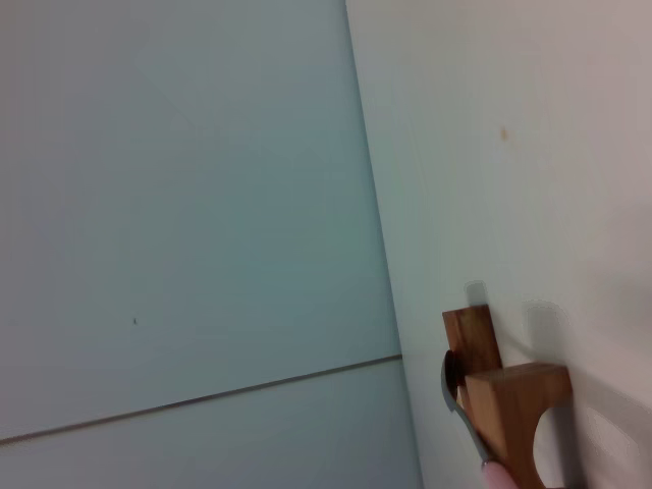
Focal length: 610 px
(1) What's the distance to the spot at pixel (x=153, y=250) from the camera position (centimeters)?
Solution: 55.8
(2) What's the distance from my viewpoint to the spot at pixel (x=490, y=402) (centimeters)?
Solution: 24.3
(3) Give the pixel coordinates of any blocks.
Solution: (x=514, y=409)
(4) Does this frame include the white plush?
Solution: no
